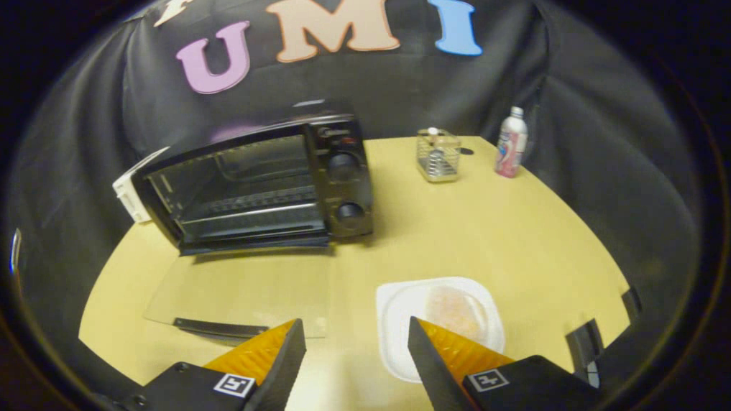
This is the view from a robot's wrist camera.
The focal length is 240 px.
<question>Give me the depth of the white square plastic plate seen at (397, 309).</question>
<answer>It's about 24.9 centimeters away.</answer>
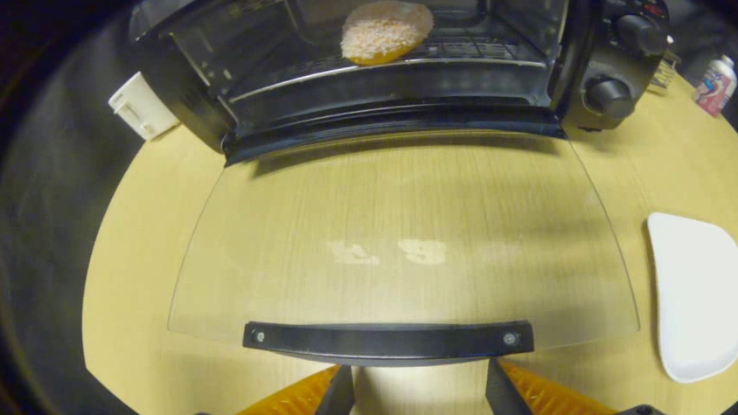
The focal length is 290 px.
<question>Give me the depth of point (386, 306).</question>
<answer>It's about 15.8 centimeters away.</answer>
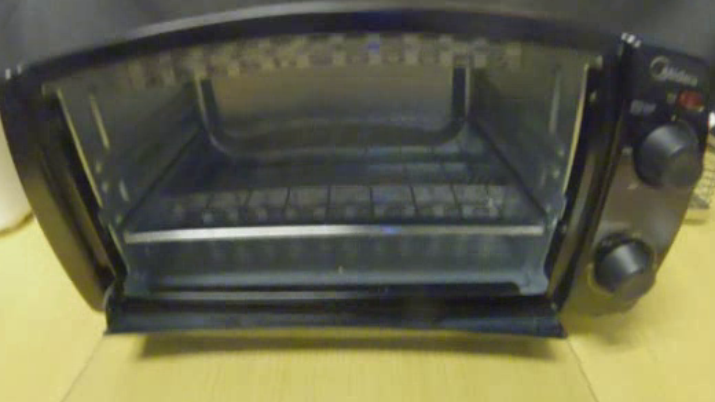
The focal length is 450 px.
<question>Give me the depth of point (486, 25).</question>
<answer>It's about 16.4 centimeters away.</answer>
